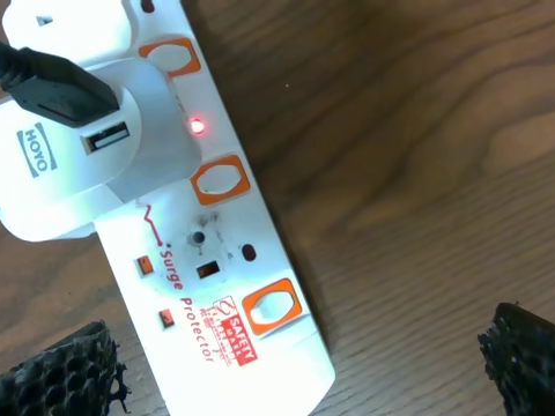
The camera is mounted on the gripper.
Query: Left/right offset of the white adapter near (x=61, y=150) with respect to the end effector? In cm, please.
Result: Left by 6.2 cm.
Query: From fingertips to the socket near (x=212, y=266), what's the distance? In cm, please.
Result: Around 5.5 cm.
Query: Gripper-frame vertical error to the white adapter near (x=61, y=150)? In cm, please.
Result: Up by 4.3 cm.
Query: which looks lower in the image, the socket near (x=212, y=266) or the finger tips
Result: The finger tips.
